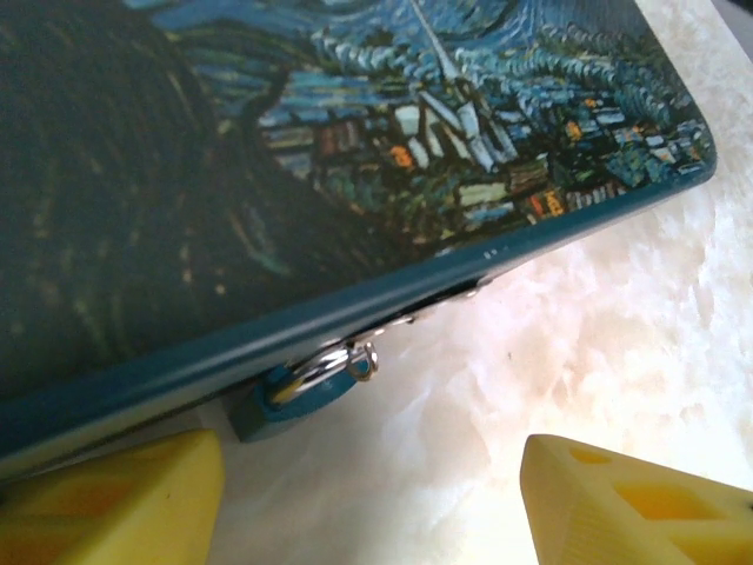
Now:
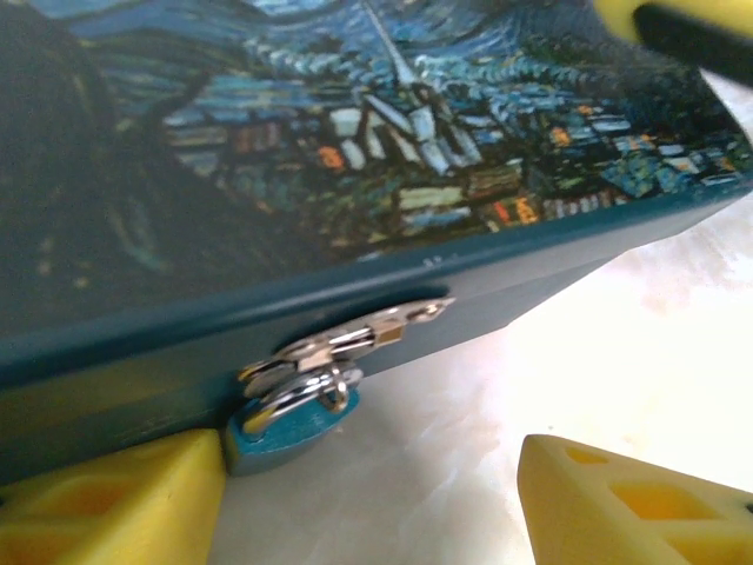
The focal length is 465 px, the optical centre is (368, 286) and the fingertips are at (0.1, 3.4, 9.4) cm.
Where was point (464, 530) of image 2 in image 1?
[436, 438]
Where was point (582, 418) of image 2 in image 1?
[539, 348]
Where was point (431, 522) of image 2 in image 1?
[409, 429]
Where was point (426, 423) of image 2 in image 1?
[405, 344]
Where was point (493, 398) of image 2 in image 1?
[464, 327]
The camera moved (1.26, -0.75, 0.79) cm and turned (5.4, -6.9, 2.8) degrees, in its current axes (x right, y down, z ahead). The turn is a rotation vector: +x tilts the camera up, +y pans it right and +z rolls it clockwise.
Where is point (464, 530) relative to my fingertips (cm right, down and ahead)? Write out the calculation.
Match in image 1: (436, 438)
Lens distortion: small
With the camera's turn undone = (436, 438) rotated by (-5.4, 6.9, -2.8) degrees = (507, 488)
Disparity in x = 507 - 464 = 43 px
Pixels from centre = 507 - 368 = 139 px
Depth = (focal length × move right - pixels from centre × move ahead) / disparity = (465 × 1.26 - 139 × 0.79) / 43 = (585.9 - 109.81) / 43 = 476.09 / 43 = 11.1 cm
Right of the camera = (x - centre x) × depth / focal length = (464 - 368) × 11.1 / 465 = 2.3 cm
Down from the camera = (y - centre y) × depth / focal length = (530 - 286) × 11.1 / 465 = 5.8 cm
From the fingertips = (right, down, depth) - fingertips = (2.3, 5.8, 11.1) - (0.1, 3.4, 9.4) = (2.2, 2.4, 1.7) cm
Is that point where the fingertips would close? no
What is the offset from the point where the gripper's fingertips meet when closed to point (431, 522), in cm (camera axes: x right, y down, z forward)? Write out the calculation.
Match in image 1: (409, 429)
Lens distortion: small
With the camera's turn undone = (409, 429) rotated by (-5.4, 6.9, -2.8) degrees = (477, 478)
Disparity in x = 477 - 431 = 46 px
Pixels from centre = 477 - 368 = 109 px
Depth = (focal length × move right - pixels from centre × move ahead) / disparity = (465 × 1.26 - 109 × 0.79) / 46 = (585.9 - 86.11) / 46 = 499.79 / 46 = 10.9 cm
Right of the camera = (x - centre x) × depth / focal length = (431 - 368) × 10.9 / 465 = 1.5 cm
Down from the camera = (y - centre y) × depth / focal length = (522 - 286) × 10.9 / 465 = 5.5 cm
From the fingertips = (right, down, depth) - fingertips = (1.5, 5.5, 10.9) - (0.1, 3.4, 9.4) = (1.4, 2.1, 1.5) cm
Is that point where the fingertips would close? no
